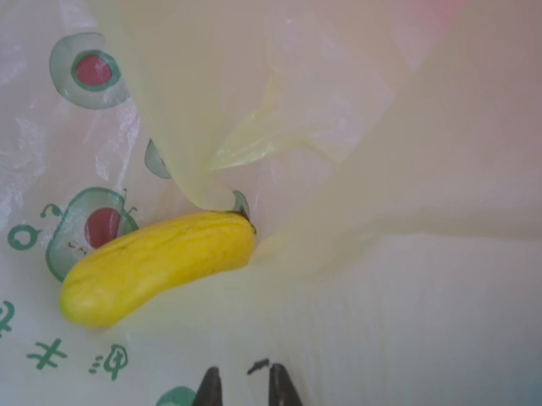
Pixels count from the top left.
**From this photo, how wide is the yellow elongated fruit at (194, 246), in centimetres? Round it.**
4cm

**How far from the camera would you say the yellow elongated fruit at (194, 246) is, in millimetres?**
Roughly 201mm from the viewpoint.

